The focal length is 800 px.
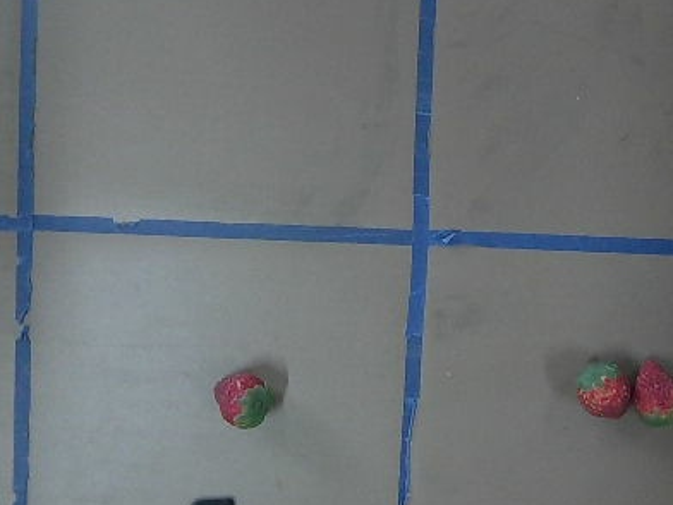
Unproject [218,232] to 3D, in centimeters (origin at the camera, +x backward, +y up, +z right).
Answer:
(-50.2, 1.2, -7.2)

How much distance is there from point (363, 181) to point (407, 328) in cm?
9.6

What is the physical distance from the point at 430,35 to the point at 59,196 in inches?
9.77

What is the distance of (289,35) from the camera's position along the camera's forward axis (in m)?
0.485

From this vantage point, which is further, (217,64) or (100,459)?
(100,459)

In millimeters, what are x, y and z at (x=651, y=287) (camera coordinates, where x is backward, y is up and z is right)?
(-483, -22, 196)

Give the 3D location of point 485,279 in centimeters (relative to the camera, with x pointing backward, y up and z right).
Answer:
(-49.1, -1.7, 9.2)

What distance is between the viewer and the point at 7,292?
517 mm

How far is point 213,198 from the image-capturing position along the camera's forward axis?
0.500 metres

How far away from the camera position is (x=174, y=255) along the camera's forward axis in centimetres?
50.6

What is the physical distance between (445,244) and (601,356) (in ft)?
0.398

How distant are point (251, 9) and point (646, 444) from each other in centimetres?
36.6

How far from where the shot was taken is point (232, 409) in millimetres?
483

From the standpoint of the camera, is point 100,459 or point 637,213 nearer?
point 637,213

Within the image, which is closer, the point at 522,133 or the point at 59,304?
the point at 522,133

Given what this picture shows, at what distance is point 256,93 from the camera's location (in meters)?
0.491

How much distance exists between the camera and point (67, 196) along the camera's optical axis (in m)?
0.508

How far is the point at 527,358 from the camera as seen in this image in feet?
1.621

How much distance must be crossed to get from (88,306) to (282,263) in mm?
124

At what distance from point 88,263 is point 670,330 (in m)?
0.365

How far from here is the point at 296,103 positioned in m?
0.490
